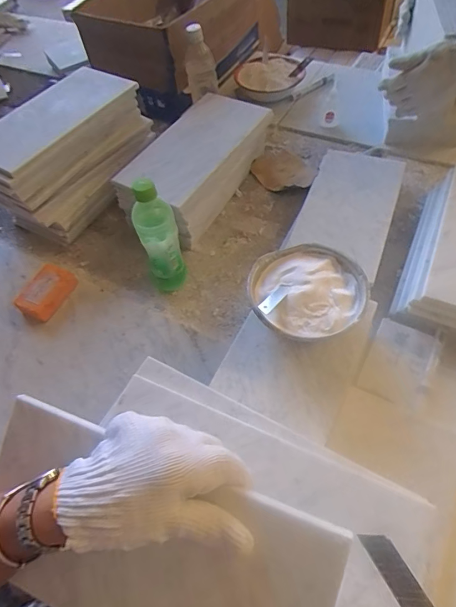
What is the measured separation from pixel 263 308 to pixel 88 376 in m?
0.306

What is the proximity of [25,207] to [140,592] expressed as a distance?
0.606m

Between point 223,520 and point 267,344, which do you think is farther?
point 267,344

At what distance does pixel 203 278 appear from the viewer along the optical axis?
0.683 metres

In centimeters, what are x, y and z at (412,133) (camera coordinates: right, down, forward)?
(36.4, -33.5, 76.5)

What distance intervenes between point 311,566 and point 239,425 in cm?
13.0

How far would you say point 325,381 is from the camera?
473 mm

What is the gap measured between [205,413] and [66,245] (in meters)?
0.517

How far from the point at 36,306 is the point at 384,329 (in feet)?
1.831

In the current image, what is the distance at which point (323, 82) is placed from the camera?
92.9 cm

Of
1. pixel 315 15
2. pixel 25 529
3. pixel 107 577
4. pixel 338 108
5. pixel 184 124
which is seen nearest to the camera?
pixel 25 529

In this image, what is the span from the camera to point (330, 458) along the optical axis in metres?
0.352

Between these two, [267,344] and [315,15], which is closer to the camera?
[267,344]

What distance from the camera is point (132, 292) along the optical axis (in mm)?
683

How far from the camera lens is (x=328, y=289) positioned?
1.602ft

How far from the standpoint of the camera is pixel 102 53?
3.216ft

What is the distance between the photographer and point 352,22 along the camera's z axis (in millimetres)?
1494

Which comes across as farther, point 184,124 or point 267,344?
point 184,124

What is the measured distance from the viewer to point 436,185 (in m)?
0.740

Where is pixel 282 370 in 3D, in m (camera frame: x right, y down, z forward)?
(0.068, 0.084, 0.486)

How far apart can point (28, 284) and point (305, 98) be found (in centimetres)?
73.9

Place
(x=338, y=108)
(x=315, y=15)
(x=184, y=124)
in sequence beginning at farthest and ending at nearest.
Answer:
(x=315, y=15), (x=338, y=108), (x=184, y=124)

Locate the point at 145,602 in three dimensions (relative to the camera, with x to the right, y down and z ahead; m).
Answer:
(-0.063, 0.231, 0.299)
